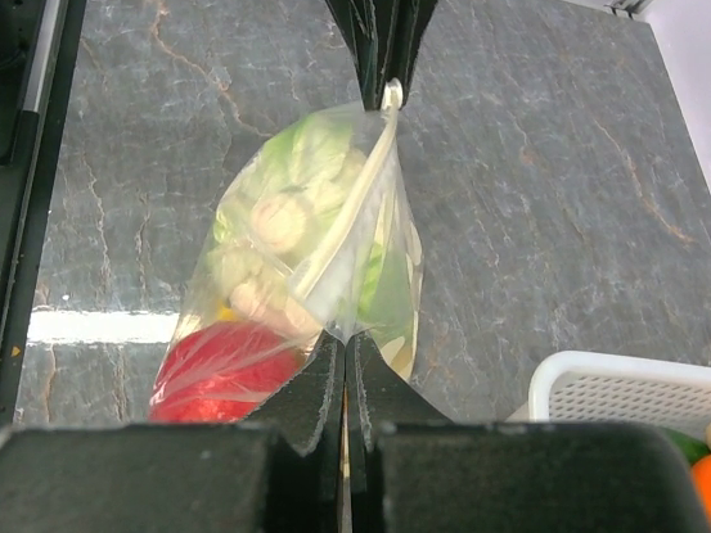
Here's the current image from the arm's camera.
Question: Which of the two, the point at [346, 141] or the point at [544, 32], is further from the camera?
Answer: The point at [544, 32]

Question: Tell me how far into the scene the point at [611, 335] sits, measured from the camera. Roughly is fine.
Answer: 0.49 m

Question: Now determine: the point at [193, 19] or the point at [487, 9], which is farther from the camera?
Answer: The point at [487, 9]

Question: What distance is the point at [680, 270] from the camera at? Roughly is fine.
Answer: 0.55 m

